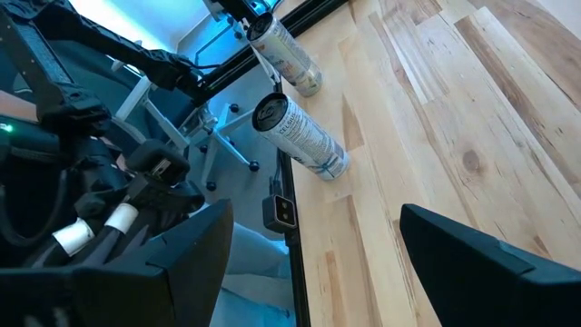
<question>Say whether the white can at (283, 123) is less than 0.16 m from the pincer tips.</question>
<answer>No.</answer>
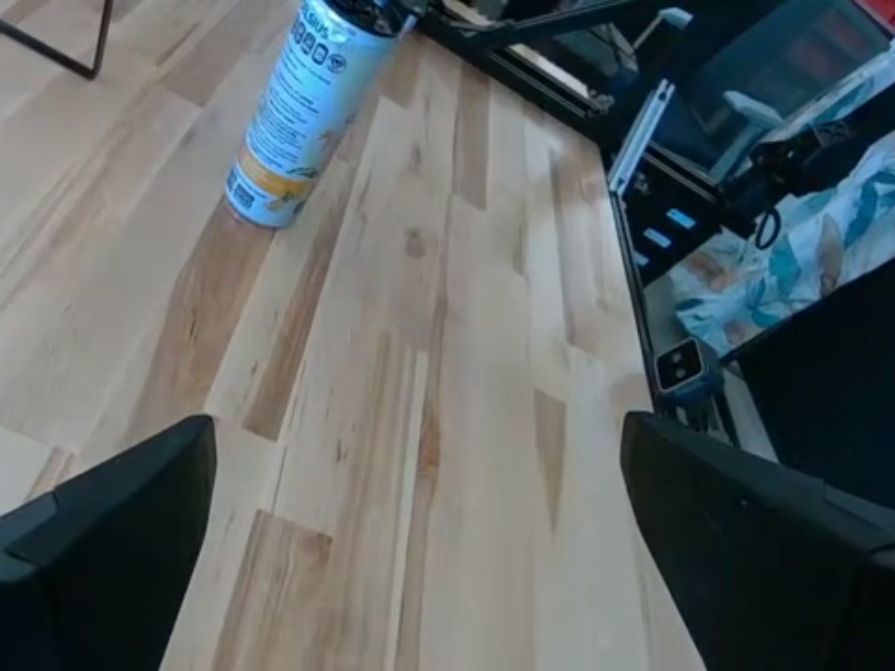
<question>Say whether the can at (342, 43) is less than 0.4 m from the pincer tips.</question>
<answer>Yes.</answer>
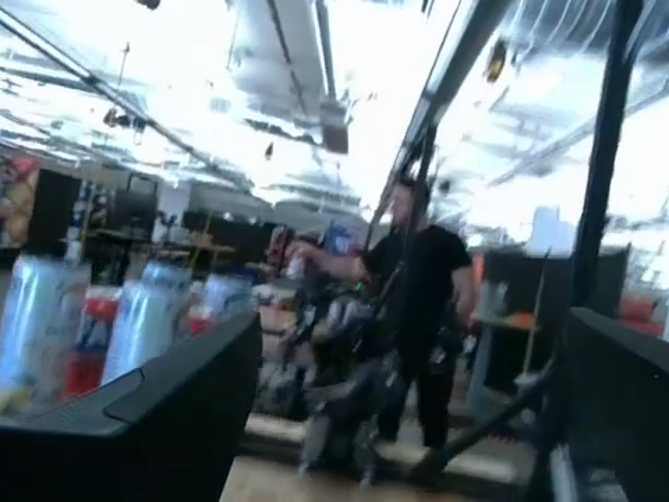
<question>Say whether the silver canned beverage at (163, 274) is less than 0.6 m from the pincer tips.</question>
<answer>Yes.</answer>
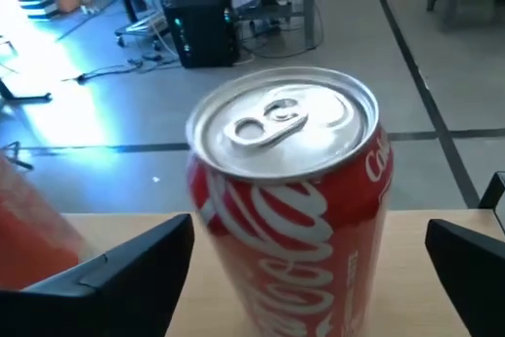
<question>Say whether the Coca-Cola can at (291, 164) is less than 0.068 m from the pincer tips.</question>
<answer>Yes.</answer>
